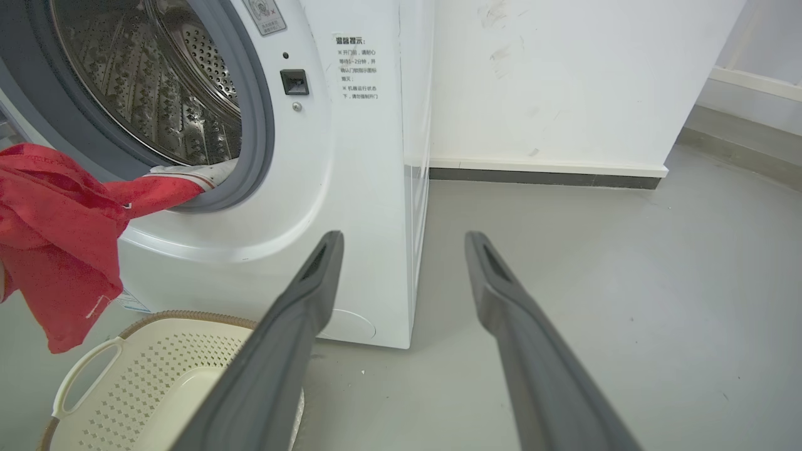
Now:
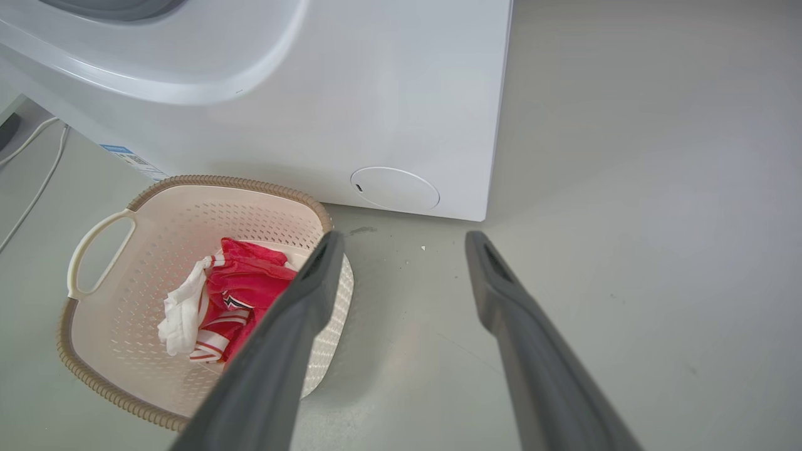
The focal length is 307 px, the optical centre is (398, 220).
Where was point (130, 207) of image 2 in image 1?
[122, 335]
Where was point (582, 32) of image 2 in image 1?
[475, 210]
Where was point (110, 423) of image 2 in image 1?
out of view
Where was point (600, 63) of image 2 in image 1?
[487, 232]
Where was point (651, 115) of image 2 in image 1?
[521, 269]
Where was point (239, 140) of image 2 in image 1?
[229, 286]
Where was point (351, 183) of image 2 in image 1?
hidden
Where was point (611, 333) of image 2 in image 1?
[503, 436]
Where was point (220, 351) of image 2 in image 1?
out of view
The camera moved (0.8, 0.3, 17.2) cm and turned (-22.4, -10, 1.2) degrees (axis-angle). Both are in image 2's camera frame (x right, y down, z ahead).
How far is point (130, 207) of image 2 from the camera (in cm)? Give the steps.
Same point in image 1: (122, 335)
Lens distortion: too large to triangulate
Depth ≈ 37.9 cm
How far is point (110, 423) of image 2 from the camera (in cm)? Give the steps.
Same point in image 1: out of view, so can't triangulate
Depth ≈ 42.9 cm
